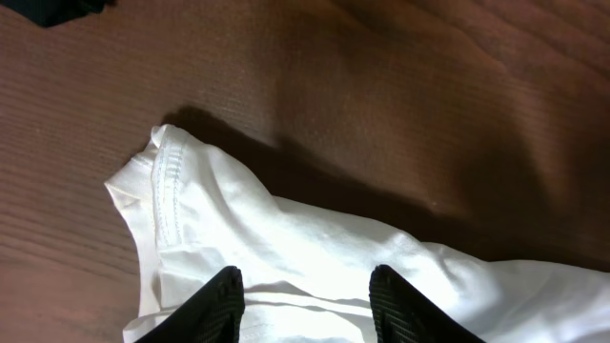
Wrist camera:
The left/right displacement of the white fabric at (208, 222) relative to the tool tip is 5 centimeters left.
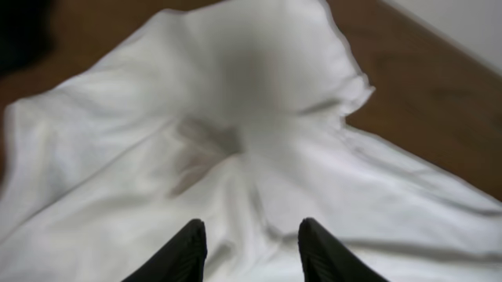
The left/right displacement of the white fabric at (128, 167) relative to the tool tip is 10 centimeters left.
